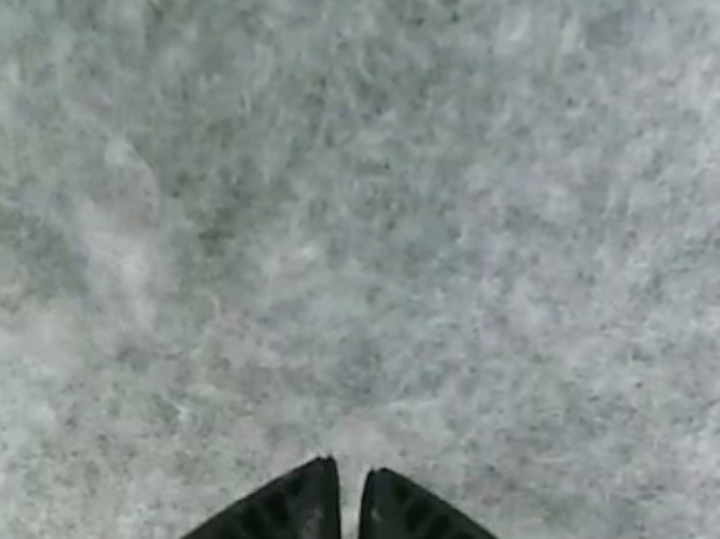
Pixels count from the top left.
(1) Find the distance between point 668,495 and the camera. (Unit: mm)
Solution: 160 millimeters
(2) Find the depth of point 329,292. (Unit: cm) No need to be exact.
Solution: 15 centimeters
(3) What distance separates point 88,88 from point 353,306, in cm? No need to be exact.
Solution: 5 centimeters
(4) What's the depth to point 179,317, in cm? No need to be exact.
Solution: 15 centimeters
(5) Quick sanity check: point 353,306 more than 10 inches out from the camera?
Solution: no
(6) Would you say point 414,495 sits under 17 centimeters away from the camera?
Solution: yes
